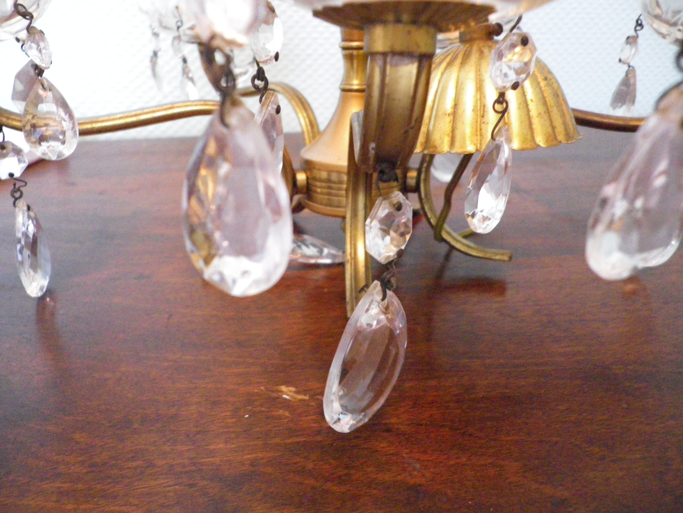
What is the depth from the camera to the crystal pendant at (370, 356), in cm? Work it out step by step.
Edge pixels: (393, 292), (340, 431)
True size parallel to the image plane ≈ 3.9 cm
Size in pixels = √((393 - 340)² + (431 - 292)²) = 149 px
Focal length ≈ 550 px
Depth = focal length · true size / size in pixels = 550 · 3.9 / 149 = 14.4 cm
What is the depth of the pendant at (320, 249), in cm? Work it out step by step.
Edge pixels: (292, 248), (344, 256)
True size parallel to the image plane ≈ 2.4 cm
Size in pixels = √((344 - 292)² + (256 - 248)²) = 53 px
Depth = focal length · true size / size in pixels = 550 · 2.4 / 53 = 24.9 cm
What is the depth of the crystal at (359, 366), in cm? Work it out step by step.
Edge pixels: (394, 293), (340, 432)
True size parallel to the image plane ≈ 3.9 cm
Size in pixels = √((394 - 340)² + (432 - 293)²) = 149 px
Depth = focal length · true size / size in pixels = 550 · 3.9 / 149 = 14.4 cm
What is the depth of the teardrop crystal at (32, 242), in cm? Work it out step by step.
Edge pixels: (25, 201), (30, 296)
True size parallel to the image plane ≈ 3.5 cm
Size in pixels = √((30 - 25)² + (296 - 201)²) = 95 px
Depth = focal length · true size / size in pixels = 550 · 3.5 / 95 = 20.3 cm
